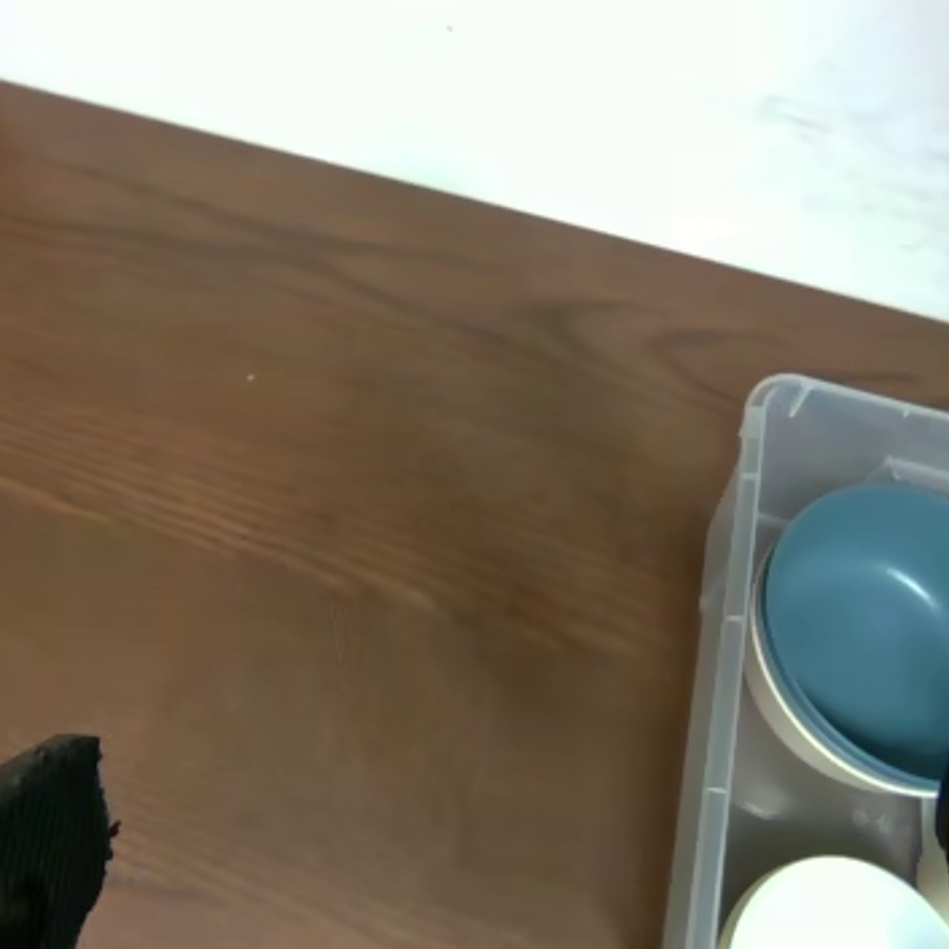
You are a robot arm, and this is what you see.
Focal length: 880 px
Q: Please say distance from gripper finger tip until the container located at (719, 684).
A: Approx. 334 mm.
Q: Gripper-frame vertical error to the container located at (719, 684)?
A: 198 mm down.
